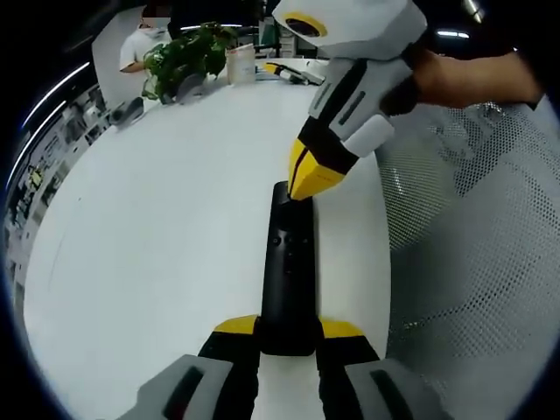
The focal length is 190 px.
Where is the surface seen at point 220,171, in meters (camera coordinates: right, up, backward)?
(-0.083, 0.066, -0.205)

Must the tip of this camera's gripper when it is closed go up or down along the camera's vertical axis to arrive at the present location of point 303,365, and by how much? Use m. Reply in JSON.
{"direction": "down", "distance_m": 0.047}

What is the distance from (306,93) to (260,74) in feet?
0.78

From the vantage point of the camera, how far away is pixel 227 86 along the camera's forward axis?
1.501ft

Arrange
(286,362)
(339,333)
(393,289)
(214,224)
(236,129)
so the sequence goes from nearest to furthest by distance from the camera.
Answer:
(339,333)
(286,362)
(393,289)
(214,224)
(236,129)

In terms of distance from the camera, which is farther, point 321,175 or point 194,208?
point 194,208

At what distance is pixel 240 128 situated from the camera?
26.5 centimetres

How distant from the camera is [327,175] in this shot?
0.398 ft

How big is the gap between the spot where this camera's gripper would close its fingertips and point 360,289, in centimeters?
5.9

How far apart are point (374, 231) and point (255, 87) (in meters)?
0.52

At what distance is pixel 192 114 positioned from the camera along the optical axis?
0.33 metres

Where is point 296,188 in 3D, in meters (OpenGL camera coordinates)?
(0.005, 0.030, -0.143)

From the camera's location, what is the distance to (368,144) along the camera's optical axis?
0.303ft

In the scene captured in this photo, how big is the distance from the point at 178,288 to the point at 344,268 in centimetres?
14.1

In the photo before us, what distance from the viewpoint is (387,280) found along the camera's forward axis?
0.14 m

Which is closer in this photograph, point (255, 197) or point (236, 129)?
point (255, 197)

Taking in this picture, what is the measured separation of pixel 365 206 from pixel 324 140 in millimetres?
90

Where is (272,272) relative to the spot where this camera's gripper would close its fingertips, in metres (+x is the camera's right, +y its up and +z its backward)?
(-0.010, 0.017, -0.007)

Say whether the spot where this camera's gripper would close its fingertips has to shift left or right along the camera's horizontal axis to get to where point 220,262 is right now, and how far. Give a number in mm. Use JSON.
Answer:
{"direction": "left", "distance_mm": 55}

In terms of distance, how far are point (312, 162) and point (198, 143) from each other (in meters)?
0.23

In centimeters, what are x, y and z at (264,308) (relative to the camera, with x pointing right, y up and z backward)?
(-1.8, -5.7, -12.0)

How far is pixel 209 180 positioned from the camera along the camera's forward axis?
0.648ft

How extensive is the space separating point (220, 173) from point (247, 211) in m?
0.07

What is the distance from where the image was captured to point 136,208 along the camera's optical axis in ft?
0.59

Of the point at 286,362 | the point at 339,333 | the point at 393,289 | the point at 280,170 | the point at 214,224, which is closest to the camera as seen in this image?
the point at 339,333

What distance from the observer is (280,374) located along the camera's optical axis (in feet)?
0.32

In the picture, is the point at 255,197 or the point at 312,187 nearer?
the point at 312,187
